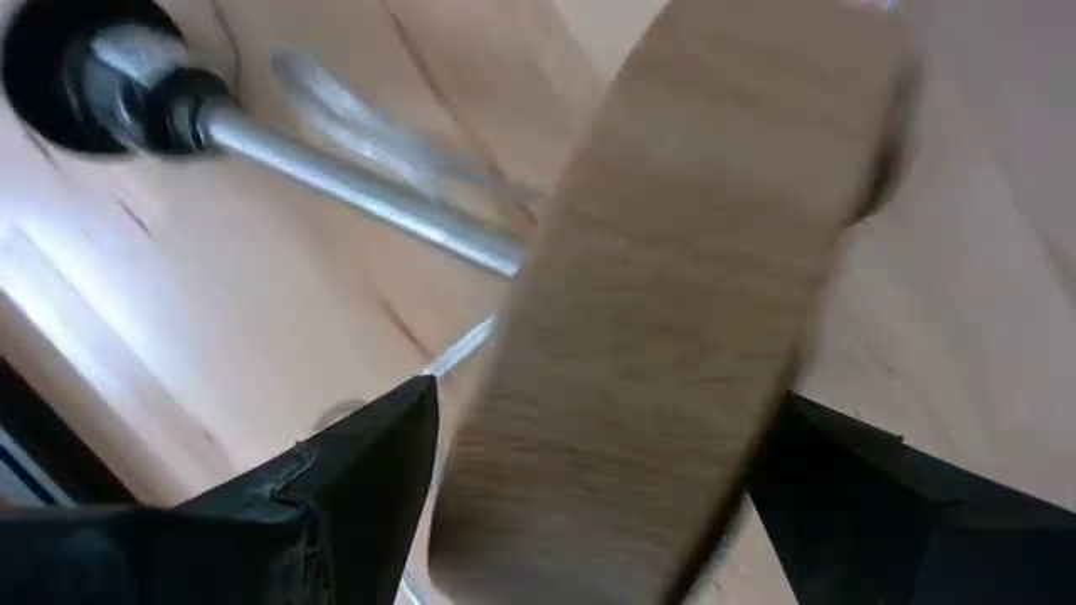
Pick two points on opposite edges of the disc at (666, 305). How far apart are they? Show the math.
Real size ≈ 3.7 cm
Opposite edges: (535, 242), (797, 369)
Size in pixels = √((797 − 535)² + (369 − 242)²) = 291 px
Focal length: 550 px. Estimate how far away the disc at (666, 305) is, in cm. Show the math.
Distance from the camera = focal length × real size ÷ size in pixels = 550 × 3.7 ÷ 291 = 7.0 cm
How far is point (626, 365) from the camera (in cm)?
6.8
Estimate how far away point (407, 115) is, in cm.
18.6
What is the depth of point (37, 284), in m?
0.217
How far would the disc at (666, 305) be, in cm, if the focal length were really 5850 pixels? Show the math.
Distance from the camera = focal length × real size ÷ size in pixels = 5850 × 3.7 ÷ 291 = 74.4 cm
